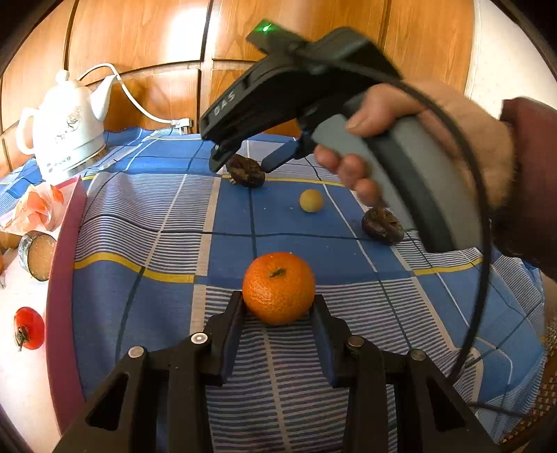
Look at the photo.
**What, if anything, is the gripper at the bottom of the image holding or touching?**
The gripper appears to be holding a small, round orange fruit between its two black fingers.

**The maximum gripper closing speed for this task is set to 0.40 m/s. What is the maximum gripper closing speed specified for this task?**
0.40 m/s

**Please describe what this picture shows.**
A black two-fingered gripper is at a round orange fruit above a blue striped cloth, while a person's hand holds a black and grey device over small dark objects, with a white teapot-shaped item and a red-sided box at the left.

**Tell me the distance from the viewpoint to the orange at (x=279, y=288).**
99 mm.

**How far do you reckon the orange at (x=279, y=288) is from the spot at (x=348, y=258)?**
92 mm.

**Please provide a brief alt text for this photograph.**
Gripper and hand-held device over a striped tablecloth

